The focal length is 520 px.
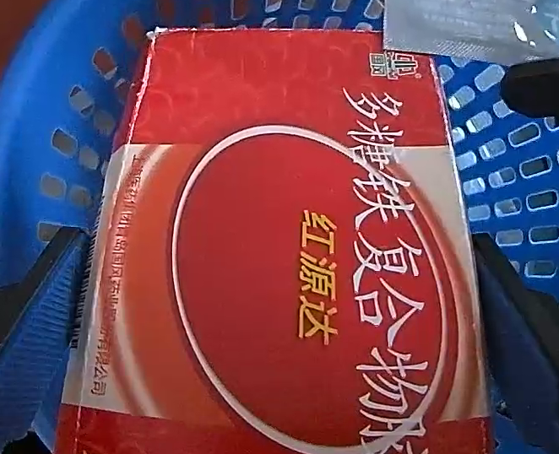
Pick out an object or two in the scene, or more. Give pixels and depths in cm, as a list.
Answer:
- red medicine box [276, 309]: 9.7 cm

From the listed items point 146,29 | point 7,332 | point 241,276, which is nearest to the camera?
point 7,332

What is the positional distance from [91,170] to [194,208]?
13.9 centimetres

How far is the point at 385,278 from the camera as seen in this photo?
0.327 feet

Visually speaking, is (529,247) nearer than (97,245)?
No

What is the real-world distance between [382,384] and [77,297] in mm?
62

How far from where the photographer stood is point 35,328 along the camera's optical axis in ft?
0.281

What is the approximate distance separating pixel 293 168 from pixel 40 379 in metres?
0.067

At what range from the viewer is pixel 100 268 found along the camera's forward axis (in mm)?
101

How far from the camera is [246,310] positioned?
9.7 centimetres

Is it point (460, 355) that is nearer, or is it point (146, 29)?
point (460, 355)

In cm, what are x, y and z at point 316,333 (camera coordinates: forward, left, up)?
(9.5, -0.7, -2.0)

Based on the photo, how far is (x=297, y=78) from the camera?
12.2 cm

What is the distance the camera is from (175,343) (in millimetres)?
95

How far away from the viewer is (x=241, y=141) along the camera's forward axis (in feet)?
0.374

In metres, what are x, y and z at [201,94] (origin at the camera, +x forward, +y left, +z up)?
(0.121, 0.019, 0.032)

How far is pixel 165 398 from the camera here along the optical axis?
9.0cm

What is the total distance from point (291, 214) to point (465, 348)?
0.044m
